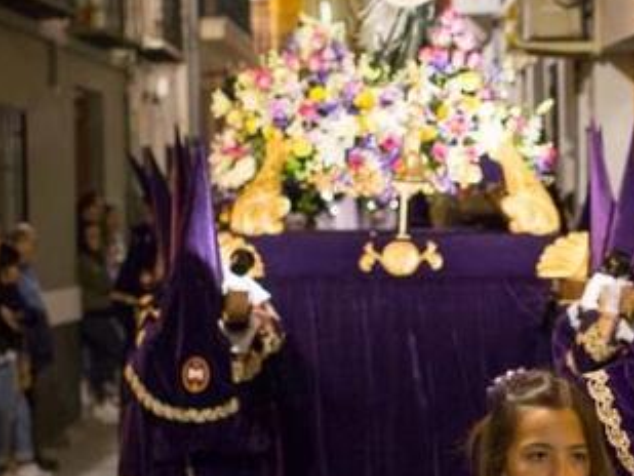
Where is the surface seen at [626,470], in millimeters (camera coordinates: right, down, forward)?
(691, 521, 4976)

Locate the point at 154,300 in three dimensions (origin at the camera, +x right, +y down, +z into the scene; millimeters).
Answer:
(-657, 256, 9251)

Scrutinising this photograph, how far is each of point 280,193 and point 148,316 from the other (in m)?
0.86

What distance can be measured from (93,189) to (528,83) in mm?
4247

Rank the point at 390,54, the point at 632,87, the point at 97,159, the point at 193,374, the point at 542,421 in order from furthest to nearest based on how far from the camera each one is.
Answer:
1. the point at 97,159
2. the point at 632,87
3. the point at 390,54
4. the point at 193,374
5. the point at 542,421

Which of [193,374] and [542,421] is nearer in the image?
[542,421]

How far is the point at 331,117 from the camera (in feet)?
30.7

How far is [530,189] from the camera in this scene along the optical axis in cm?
947

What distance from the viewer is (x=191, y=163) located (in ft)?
28.1

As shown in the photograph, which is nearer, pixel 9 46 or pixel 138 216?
pixel 9 46

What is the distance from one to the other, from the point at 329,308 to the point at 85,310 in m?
9.42

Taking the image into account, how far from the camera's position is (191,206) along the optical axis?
840 cm

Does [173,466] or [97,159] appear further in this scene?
[97,159]

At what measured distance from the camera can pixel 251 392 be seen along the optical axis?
8567mm

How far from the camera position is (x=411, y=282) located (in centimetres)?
922

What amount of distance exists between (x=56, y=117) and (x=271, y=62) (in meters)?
10.4

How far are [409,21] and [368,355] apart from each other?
5.78 m

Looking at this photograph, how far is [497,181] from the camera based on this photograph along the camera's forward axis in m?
9.77

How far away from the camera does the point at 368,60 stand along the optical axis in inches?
384

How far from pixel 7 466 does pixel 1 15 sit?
14.4ft

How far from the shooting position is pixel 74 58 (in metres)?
21.1

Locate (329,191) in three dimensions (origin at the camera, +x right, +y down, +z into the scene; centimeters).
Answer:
(5, -19, 940)

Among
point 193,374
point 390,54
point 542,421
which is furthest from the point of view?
point 390,54
